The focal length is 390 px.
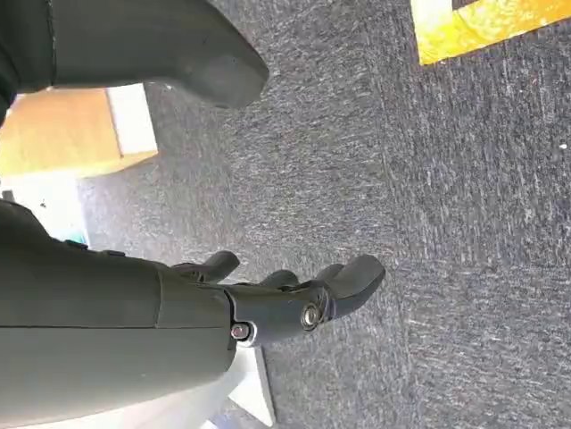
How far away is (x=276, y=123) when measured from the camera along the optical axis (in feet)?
2.835

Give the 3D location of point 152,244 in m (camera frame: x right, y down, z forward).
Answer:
(-0.537, 0.120, 1.536)

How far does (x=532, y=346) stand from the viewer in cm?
57.8

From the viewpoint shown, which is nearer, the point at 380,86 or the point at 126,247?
the point at 380,86

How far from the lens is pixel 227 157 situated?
103.1cm

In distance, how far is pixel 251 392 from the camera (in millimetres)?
1206

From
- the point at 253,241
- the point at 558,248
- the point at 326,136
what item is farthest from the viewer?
the point at 253,241

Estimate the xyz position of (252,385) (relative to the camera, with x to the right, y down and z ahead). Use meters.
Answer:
(-0.105, 0.530, 1.187)

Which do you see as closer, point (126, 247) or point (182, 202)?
point (182, 202)

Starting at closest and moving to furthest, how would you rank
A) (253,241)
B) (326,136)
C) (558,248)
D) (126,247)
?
(558,248)
(326,136)
(253,241)
(126,247)

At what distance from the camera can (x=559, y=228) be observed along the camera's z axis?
514 mm

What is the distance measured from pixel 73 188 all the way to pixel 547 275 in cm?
236.5

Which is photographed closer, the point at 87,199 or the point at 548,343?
the point at 548,343

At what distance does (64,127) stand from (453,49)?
46.46 inches

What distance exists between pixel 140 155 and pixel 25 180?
0.375 m

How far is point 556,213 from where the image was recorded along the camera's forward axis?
1.682ft

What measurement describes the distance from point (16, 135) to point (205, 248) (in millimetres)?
671

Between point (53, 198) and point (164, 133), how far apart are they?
159.8 centimetres

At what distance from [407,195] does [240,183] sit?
47.8cm

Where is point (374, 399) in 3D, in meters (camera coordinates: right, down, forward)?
(0.193, 0.403, 0.843)

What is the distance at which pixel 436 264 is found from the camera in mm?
658

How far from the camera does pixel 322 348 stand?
926 millimetres

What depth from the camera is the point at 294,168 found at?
0.856m
